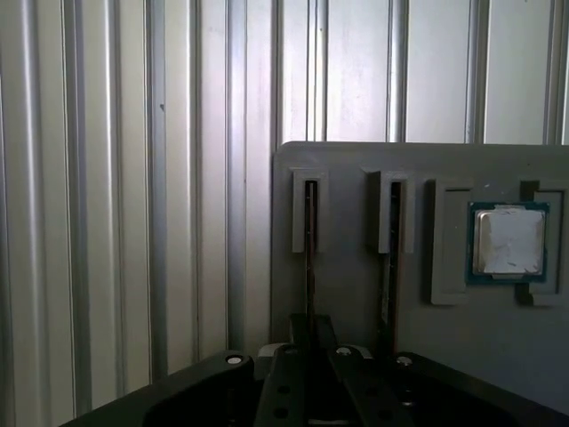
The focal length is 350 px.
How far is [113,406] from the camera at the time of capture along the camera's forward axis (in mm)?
83

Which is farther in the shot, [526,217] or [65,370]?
[65,370]

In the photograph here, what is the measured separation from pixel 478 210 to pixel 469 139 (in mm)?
38

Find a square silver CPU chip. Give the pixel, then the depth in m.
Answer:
(508,239), 0.157 m

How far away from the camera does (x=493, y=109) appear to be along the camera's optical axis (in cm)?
17.1

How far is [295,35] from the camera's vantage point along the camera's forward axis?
17.0 centimetres

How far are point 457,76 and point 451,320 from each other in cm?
11.9

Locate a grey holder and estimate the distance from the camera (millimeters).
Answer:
(351, 285), 170 millimeters

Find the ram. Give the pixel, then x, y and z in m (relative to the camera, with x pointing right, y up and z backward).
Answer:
[308, 230], at (0.011, -0.006, -0.158)

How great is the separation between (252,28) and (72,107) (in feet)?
0.319

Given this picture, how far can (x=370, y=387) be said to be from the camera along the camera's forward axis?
0.300 feet

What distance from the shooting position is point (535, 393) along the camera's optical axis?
17.4cm

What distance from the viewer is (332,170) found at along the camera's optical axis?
0.543 ft

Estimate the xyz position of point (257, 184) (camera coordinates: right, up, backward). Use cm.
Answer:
(-1.4, 1.6, -17.3)

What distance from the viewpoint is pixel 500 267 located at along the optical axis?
6.24 inches

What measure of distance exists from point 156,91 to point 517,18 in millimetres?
180

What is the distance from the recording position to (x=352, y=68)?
0.170m

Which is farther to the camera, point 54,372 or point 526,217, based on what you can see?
point 54,372

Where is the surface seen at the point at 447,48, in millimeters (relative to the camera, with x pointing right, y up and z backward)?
(79, 82, -169)
